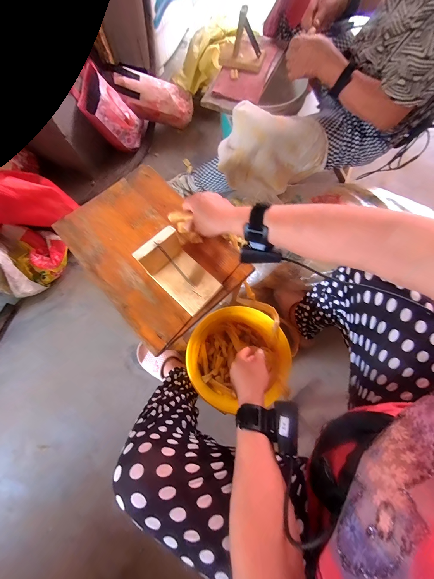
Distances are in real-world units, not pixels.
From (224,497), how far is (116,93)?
1237 mm

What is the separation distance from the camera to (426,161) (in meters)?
0.98

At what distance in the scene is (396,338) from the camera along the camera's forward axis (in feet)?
1.21

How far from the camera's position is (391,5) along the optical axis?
1.882 feet

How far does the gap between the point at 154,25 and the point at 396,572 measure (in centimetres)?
165.5

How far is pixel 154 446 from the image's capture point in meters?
0.33

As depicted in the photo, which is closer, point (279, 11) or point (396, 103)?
point (396, 103)

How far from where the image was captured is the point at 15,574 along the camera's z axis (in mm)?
633

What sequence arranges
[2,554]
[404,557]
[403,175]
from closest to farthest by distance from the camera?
[404,557] < [2,554] < [403,175]

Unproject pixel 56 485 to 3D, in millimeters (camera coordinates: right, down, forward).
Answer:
(-489, 596, 686)

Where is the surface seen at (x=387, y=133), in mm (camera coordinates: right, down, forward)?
(522, -477, 690)

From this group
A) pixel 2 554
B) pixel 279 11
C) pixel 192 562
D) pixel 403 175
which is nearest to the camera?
pixel 192 562

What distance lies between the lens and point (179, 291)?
39.5 cm

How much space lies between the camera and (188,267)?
409mm

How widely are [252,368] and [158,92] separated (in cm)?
114.6

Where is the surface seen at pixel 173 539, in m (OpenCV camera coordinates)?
(-0.056, 0.320, 0.289)

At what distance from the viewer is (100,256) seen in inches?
17.11

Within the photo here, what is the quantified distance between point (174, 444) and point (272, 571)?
0.582ft

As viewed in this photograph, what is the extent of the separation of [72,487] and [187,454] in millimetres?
631

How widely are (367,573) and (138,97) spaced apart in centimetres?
131.7

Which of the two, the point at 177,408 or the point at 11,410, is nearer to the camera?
the point at 177,408

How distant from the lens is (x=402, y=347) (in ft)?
1.20

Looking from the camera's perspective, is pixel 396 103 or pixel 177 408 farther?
pixel 396 103
